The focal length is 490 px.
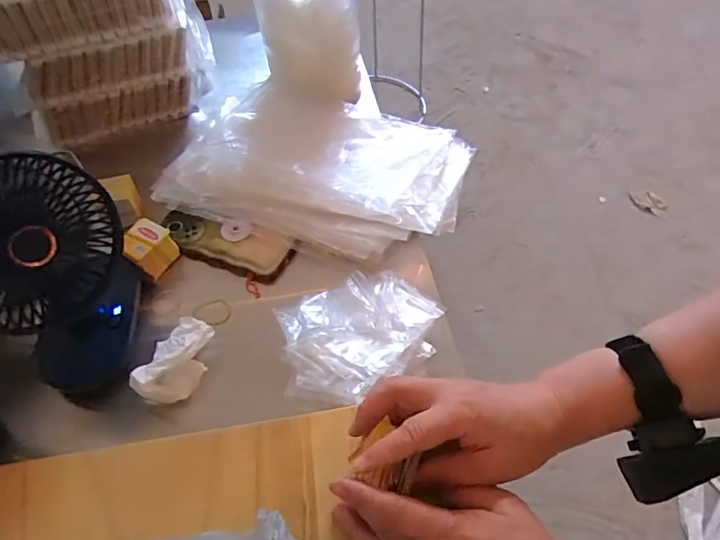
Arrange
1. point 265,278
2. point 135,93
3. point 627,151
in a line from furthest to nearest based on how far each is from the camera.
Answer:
point 627,151
point 135,93
point 265,278

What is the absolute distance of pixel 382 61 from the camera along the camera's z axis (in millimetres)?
1746

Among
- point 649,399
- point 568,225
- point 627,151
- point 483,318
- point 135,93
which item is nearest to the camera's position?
point 649,399

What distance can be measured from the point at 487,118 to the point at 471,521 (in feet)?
4.476

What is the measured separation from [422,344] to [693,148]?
133.1 cm

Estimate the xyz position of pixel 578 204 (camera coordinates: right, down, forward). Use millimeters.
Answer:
(566, -169, 1257)

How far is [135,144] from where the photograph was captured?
2.395 feet

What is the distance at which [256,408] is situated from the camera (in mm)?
521

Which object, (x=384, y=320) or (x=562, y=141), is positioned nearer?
(x=384, y=320)

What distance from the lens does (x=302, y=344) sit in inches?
18.14

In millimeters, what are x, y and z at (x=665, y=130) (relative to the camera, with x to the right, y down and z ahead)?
(893, -409, 1421)

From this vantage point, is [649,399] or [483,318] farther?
[483,318]

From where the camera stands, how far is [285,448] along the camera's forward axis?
1.220 ft

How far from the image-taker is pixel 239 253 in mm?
547

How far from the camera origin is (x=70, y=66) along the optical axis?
0.604 m

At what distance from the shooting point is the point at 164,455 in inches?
15.00

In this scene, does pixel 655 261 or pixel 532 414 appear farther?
pixel 655 261

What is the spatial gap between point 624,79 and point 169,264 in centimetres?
157.9

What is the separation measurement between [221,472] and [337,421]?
0.310 ft

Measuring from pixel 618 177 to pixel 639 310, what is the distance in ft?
1.565

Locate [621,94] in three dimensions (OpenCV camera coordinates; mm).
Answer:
(815, -546, 1510)

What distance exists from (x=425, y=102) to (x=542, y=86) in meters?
0.381

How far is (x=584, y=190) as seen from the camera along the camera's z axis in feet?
4.247
